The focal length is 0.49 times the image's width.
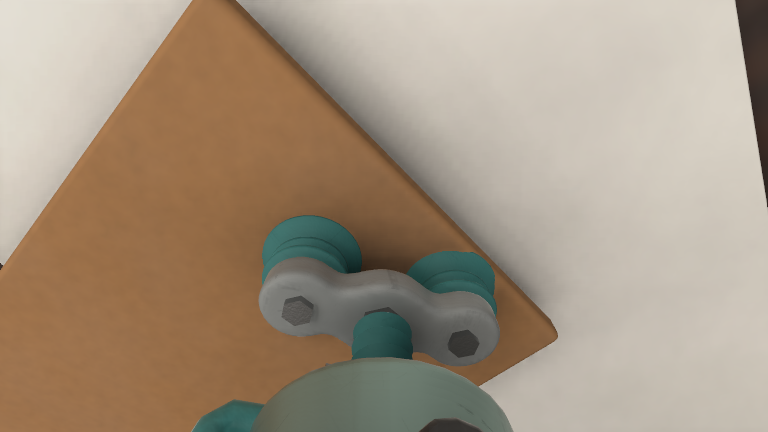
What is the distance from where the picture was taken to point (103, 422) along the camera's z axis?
168mm

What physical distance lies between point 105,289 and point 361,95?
112 mm

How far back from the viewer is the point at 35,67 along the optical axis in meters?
0.122

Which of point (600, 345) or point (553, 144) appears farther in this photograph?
point (600, 345)

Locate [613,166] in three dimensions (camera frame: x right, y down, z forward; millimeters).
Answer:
(82, -18, 137)

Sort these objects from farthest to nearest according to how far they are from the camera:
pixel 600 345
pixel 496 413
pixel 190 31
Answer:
pixel 600 345 → pixel 190 31 → pixel 496 413

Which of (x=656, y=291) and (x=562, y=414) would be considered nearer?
(x=656, y=291)

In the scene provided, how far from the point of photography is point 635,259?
15.4 centimetres

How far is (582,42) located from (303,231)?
105 millimetres

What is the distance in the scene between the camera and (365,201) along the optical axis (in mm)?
119

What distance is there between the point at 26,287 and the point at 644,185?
0.223 meters

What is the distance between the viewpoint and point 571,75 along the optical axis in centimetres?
12.4

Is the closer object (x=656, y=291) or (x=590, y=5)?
(x=590, y=5)

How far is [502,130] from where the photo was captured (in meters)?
0.132

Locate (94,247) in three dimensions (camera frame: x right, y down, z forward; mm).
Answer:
(-96, 10, 128)

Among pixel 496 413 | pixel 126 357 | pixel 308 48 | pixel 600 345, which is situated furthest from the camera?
pixel 600 345

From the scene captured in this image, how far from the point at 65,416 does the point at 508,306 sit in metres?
0.192

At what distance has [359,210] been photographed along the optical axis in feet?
0.396

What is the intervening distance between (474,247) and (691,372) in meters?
0.140

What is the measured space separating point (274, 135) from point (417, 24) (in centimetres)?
5.5

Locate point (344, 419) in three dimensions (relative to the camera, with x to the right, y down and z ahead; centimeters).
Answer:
(-0.6, 2.9, 5.5)

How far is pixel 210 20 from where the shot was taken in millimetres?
97

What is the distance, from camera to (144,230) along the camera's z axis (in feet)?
0.410
